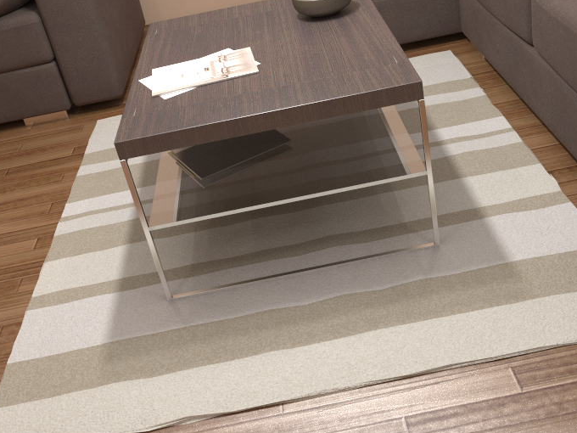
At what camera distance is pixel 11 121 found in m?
3.95

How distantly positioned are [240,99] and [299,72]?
218 millimetres

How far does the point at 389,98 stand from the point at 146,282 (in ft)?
3.28

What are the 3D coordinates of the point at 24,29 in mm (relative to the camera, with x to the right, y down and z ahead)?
(-1245, -883, 3564)

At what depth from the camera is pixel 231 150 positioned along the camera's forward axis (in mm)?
2503

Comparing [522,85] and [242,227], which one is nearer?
[242,227]

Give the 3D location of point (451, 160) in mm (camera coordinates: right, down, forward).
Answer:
(602, -208, 2747)

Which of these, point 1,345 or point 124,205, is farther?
point 124,205

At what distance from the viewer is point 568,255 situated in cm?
215

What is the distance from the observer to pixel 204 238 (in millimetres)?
2618

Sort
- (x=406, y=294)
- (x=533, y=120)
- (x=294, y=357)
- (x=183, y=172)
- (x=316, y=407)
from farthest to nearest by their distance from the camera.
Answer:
(x=533, y=120) > (x=183, y=172) > (x=406, y=294) > (x=294, y=357) > (x=316, y=407)

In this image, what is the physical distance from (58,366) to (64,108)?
1934mm

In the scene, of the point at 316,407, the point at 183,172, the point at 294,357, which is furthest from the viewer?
the point at 183,172

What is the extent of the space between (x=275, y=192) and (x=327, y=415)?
703 mm

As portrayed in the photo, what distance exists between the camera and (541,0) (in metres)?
2.49

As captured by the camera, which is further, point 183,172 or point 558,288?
point 183,172

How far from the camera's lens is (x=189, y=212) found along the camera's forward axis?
224 cm

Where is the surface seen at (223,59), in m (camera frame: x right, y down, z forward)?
(-0.21, -0.51, 2.45)

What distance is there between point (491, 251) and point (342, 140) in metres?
0.60

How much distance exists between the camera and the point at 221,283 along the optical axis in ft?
7.78

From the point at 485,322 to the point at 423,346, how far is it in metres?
0.18

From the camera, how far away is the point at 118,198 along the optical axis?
2.98 metres

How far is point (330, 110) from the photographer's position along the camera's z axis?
2.05 m
